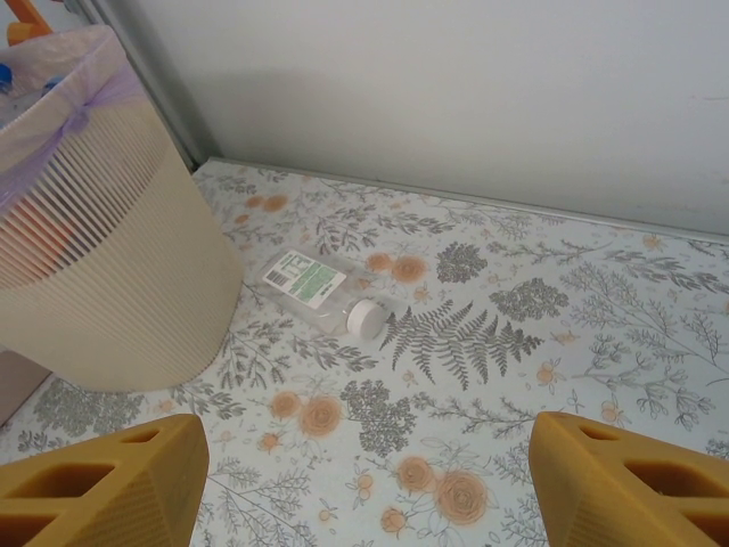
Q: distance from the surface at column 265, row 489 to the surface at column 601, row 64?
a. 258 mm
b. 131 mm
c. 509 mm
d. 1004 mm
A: c
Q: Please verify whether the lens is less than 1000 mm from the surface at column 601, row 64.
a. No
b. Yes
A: b
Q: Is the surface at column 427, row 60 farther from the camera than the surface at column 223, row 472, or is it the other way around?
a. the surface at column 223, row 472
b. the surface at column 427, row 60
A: b
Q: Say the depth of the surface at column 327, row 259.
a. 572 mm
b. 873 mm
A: a
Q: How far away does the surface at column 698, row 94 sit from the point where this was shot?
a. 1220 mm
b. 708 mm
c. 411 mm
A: c
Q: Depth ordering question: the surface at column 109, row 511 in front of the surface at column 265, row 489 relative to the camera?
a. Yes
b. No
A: a
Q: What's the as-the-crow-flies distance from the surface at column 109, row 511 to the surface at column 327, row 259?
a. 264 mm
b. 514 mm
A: b
